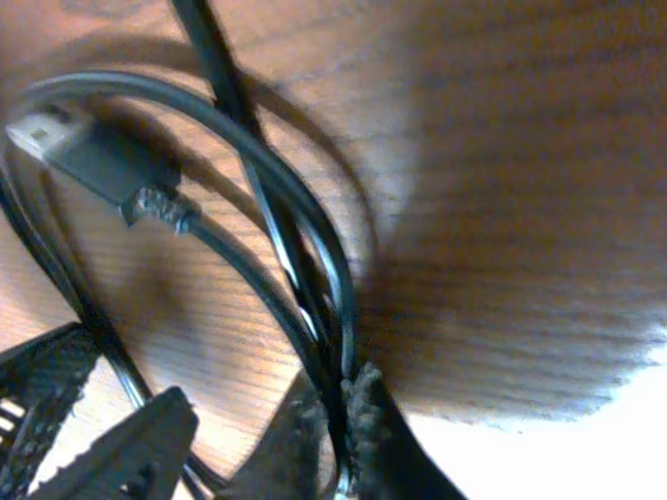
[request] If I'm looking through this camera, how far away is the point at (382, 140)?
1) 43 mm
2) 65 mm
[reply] 2
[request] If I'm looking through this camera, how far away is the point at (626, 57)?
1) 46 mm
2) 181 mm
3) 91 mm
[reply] 1
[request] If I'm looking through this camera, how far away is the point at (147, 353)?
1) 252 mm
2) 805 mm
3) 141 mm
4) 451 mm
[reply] 3
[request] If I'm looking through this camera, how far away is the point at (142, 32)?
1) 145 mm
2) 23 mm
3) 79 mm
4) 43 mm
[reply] 3
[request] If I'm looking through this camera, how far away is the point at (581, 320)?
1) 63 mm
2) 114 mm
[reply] 1
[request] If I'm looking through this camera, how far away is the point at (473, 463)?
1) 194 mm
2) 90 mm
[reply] 2
